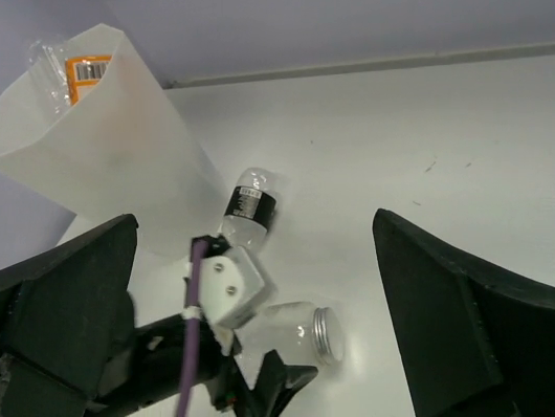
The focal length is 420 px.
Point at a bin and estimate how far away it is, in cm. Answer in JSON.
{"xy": [90, 155], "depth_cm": 43.2}
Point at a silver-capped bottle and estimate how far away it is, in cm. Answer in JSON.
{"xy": [304, 328], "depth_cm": 45.6}
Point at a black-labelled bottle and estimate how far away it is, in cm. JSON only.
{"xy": [248, 209], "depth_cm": 53.8}
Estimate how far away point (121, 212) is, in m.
0.501
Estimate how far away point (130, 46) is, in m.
0.467
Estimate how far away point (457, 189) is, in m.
0.487
